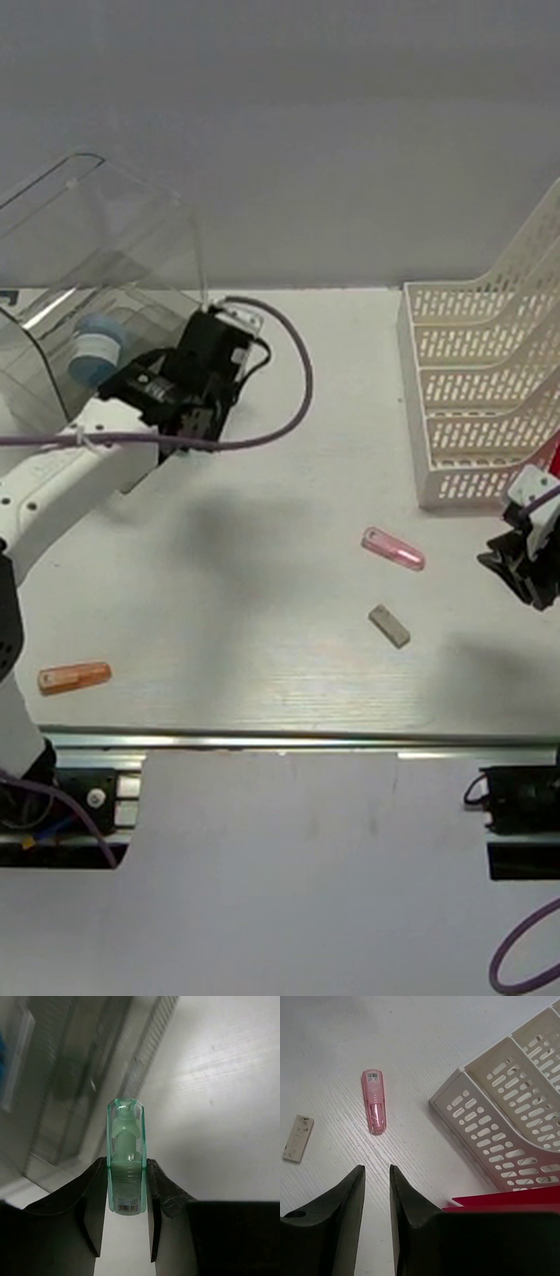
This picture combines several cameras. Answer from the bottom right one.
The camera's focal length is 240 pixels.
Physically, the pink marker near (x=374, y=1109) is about 9 cm in length.
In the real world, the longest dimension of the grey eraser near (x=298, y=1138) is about 6 cm.
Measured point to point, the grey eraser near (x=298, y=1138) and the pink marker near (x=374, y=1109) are 10 cm apart.
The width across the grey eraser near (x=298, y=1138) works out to 2 cm.
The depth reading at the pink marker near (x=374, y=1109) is 30 cm.
